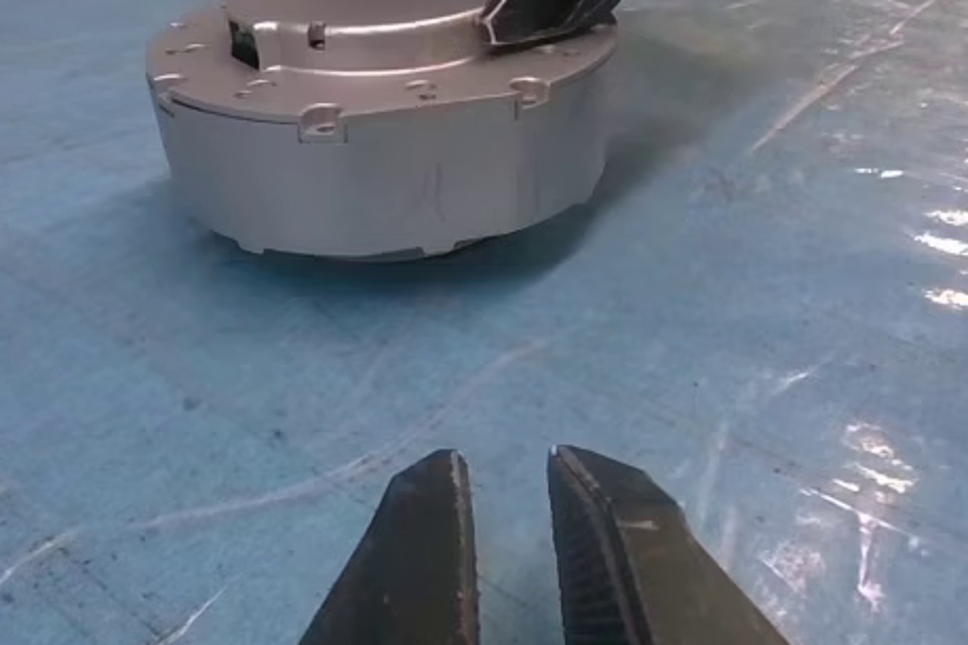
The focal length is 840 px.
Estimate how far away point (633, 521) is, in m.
0.080
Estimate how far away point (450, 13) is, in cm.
14.8
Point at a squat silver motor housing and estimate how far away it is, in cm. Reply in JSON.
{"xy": [342, 119], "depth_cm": 13.5}
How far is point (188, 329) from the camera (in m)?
0.158
